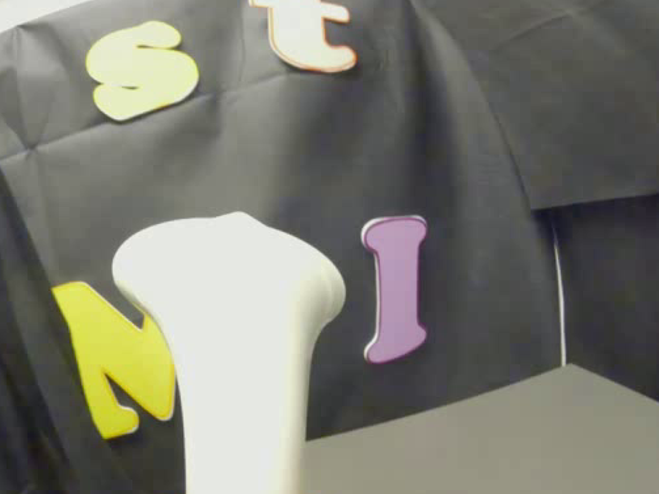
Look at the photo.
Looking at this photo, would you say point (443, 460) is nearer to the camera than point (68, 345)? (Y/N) N
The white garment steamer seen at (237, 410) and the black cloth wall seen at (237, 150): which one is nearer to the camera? the white garment steamer
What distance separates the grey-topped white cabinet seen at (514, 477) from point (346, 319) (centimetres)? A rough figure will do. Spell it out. forty-six centimetres
